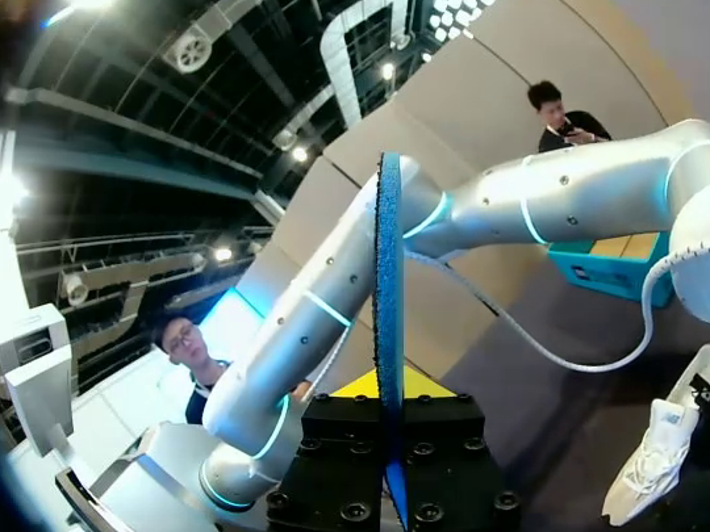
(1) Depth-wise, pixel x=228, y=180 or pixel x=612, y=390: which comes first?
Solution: pixel x=612, y=390
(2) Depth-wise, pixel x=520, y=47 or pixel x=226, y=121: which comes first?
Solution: pixel x=520, y=47
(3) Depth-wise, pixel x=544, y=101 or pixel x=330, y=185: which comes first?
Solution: pixel x=544, y=101
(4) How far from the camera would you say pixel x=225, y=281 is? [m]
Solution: 6.36 meters
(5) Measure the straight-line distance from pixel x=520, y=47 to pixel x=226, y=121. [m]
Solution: 4.85 meters
